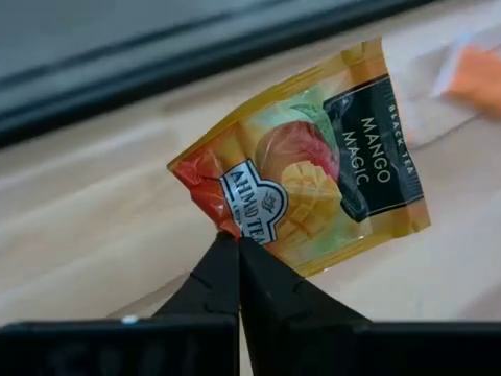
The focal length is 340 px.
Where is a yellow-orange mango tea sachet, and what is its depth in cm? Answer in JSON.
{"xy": [311, 179], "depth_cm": 11.6}
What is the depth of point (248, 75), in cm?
34.4
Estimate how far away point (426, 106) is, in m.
0.334
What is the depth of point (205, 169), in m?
0.115
